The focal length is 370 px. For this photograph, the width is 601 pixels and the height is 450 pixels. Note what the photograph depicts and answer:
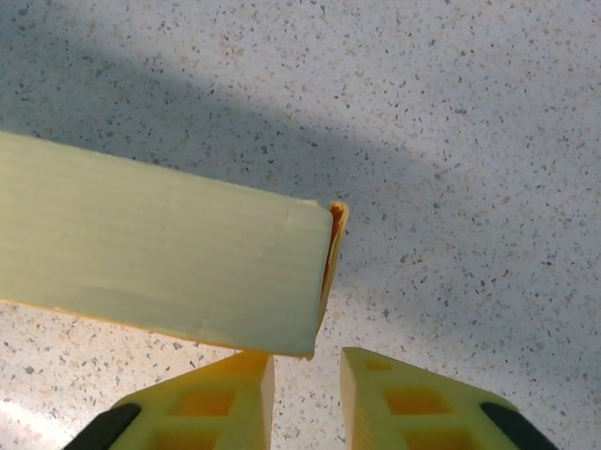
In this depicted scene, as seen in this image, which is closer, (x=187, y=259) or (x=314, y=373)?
(x=187, y=259)

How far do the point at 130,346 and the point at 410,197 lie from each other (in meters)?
0.169

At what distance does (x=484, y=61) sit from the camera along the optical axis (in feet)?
0.743

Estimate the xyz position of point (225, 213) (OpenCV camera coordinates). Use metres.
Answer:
(-0.018, -0.004, 0.088)

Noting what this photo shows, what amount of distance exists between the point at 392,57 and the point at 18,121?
0.213m

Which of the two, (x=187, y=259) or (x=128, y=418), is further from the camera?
(x=187, y=259)

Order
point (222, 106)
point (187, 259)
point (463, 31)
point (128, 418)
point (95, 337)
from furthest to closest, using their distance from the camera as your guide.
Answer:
point (463, 31) > point (222, 106) > point (95, 337) > point (187, 259) > point (128, 418)

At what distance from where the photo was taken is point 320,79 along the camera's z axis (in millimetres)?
214

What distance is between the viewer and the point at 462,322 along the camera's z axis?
0.203 meters

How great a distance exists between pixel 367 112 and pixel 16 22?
0.660 ft

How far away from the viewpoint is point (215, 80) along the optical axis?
0.208 metres

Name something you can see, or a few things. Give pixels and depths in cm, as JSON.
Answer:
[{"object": "paper box", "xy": [160, 253], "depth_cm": 8.3}]

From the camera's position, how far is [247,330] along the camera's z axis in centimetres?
7.9

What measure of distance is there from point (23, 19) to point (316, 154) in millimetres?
178

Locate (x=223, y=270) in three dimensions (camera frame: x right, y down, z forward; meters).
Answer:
(-0.018, 0.009, 0.083)

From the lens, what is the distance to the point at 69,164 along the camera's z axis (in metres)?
0.089

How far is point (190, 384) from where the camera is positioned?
72 millimetres

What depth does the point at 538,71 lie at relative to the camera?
0.229m
